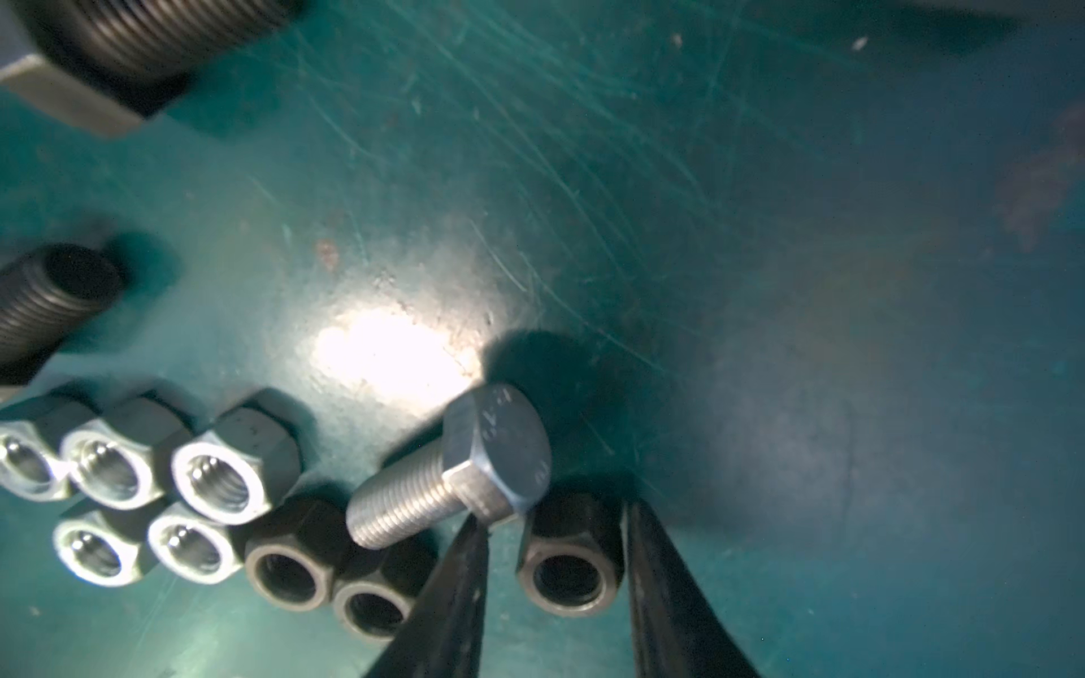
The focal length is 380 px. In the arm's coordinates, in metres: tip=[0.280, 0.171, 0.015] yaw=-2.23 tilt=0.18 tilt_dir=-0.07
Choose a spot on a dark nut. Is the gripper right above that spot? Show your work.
Dark nut: at (570, 568)
Going straight down, the gripper lands at: (559, 548)
Offset right in the image ≈ 0.003 m
Offset up in the image ≈ 0.000 m
Image right, in the arm's axes = (cos(yaw), sin(yaw)) = (cos(-2.23), sin(-2.23)) = (-0.612, -0.790)
Image up, in the arm's axes = (-sin(yaw), cos(yaw)) = (0.790, -0.612)
Move = offset right × image right + offset up × image up = 0.003 × (-0.612, -0.790) + 0.000 × (0.790, -0.612) = (-0.002, -0.002) m
Target = tip + move = (0.280, 0.171) + (-0.002, -0.002) = (0.278, 0.169) m
Length of the move = √((-0.002)² + (-0.002)²) = 0.003 m
Lined up (within 0.02 m)? 0.003 < 0.02, so yes
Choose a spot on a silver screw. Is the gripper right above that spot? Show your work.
Silver screw: at (480, 469)
Going straight down, the gripper lands at: (559, 548)
Offset right in the image ≈ -0.014 m
Offset up in the image ≈ 0.033 m
Image right, in the arm's axes = (cos(yaw), sin(yaw)) = (cos(-2.23), sin(-2.23)) = (-0.612, -0.790)
Image up, in the arm's axes = (-sin(yaw), cos(yaw)) = (0.790, -0.612)
Move = offset right × image right + offset up × image up = -0.014 × (-0.612, -0.790) + 0.033 × (0.790, -0.612) = (0.035, -0.009) m
Target = tip + move = (0.280, 0.171) + (0.035, -0.009) = (0.315, 0.162) m
Length of the move = √(0.035² + (-0.009)²) = 0.036 m
Lined up (within 0.02 m)? 0.036 ≥ 0.02, so no
